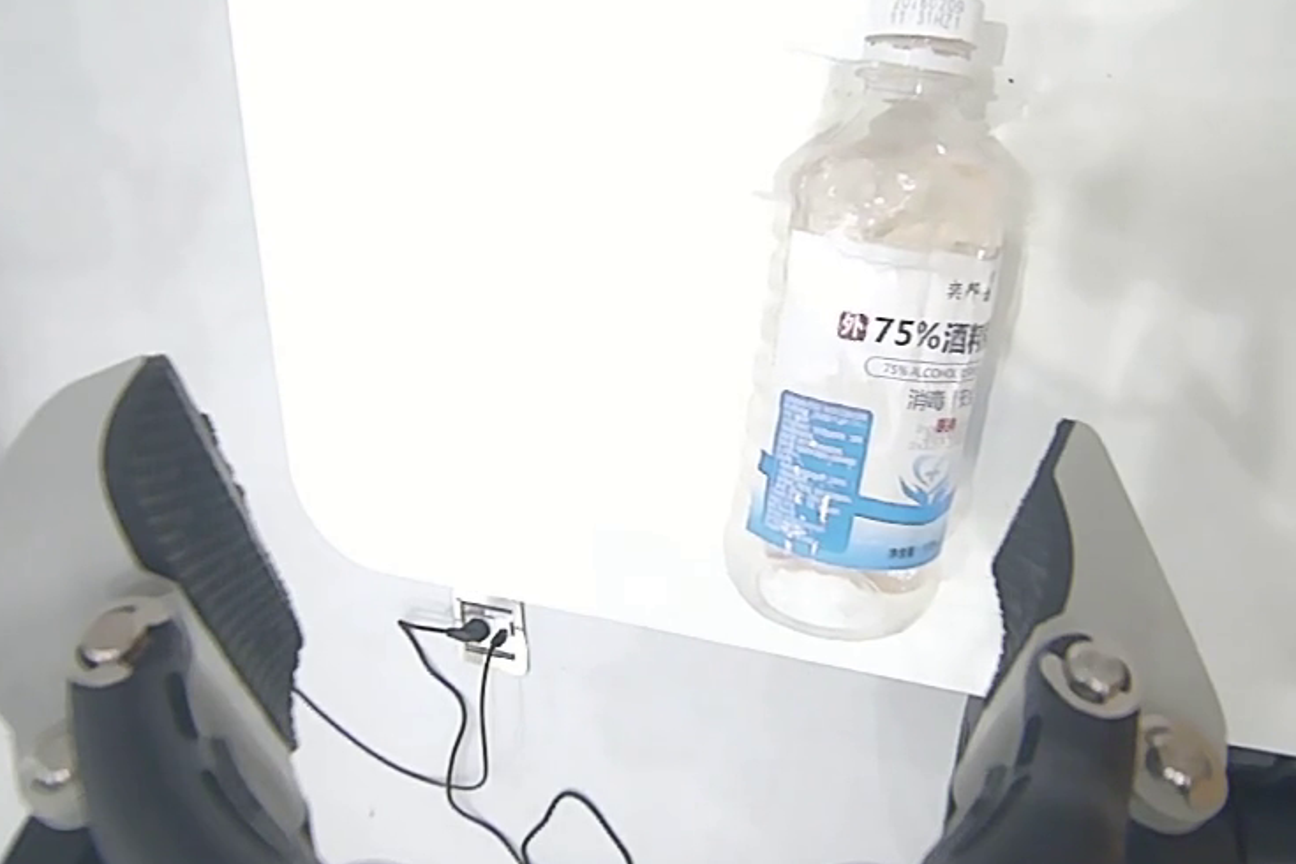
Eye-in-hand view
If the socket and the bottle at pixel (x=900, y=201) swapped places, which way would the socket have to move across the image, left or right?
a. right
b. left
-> a
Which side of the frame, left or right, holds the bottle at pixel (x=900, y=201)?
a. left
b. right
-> b
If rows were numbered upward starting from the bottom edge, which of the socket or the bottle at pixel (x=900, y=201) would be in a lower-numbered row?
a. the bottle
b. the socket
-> b
